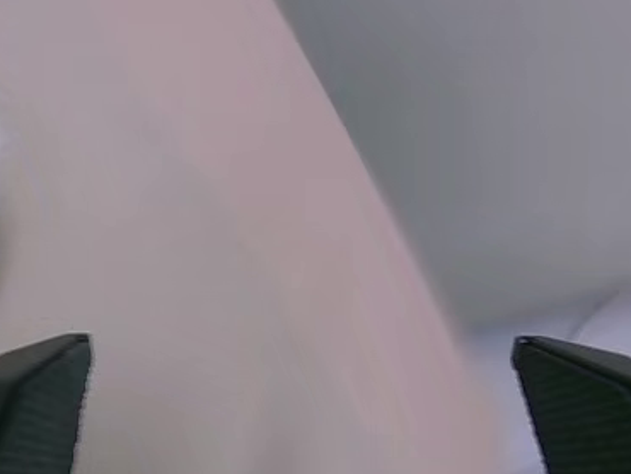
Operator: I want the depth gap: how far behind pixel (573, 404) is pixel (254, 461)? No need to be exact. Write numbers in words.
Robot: Twelve centimetres.
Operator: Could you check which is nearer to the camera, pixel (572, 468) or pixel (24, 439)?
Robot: Pixel (24, 439).
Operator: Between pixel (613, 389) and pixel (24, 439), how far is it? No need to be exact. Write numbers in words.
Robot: Seven centimetres.
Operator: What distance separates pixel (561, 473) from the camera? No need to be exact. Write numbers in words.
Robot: Nine centimetres.
